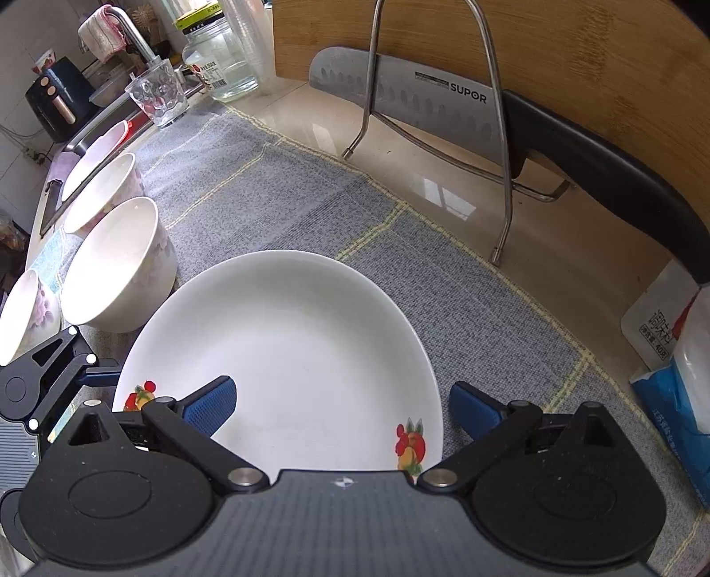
Q1. Point (133, 318) and point (408, 406): which of them is farther from the lens?
[A] point (133, 318)
[B] point (408, 406)
A1. A

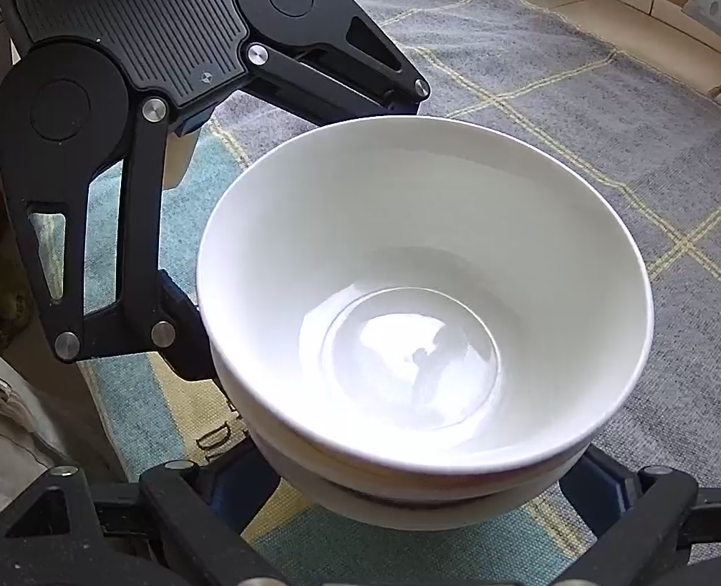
Q2. Point (630, 487) and point (287, 263): which of them is farther from the lens?
[A] point (287, 263)
[B] point (630, 487)
A2. A

